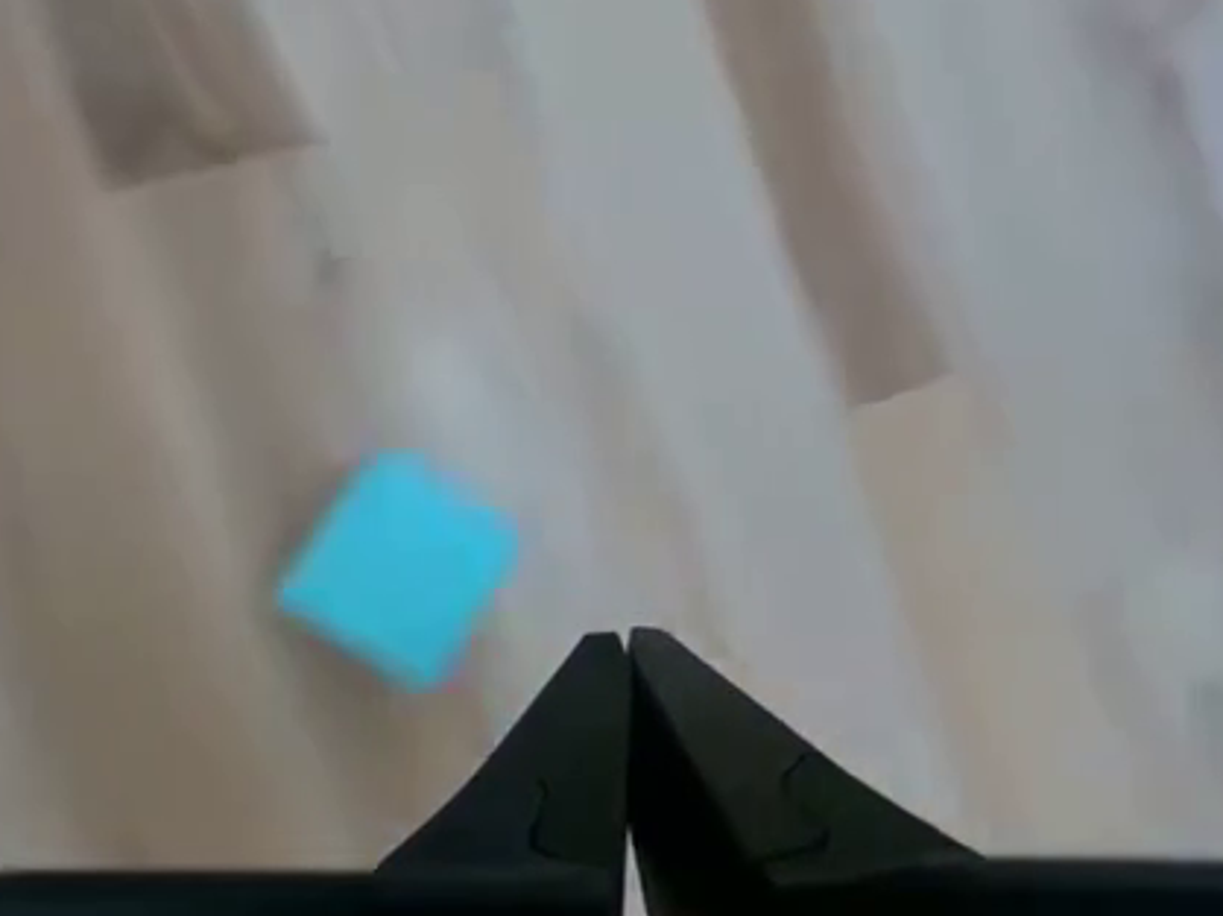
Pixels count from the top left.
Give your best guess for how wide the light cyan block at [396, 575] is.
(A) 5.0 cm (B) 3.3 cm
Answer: B
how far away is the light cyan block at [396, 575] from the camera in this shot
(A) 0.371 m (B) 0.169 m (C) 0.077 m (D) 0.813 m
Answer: B
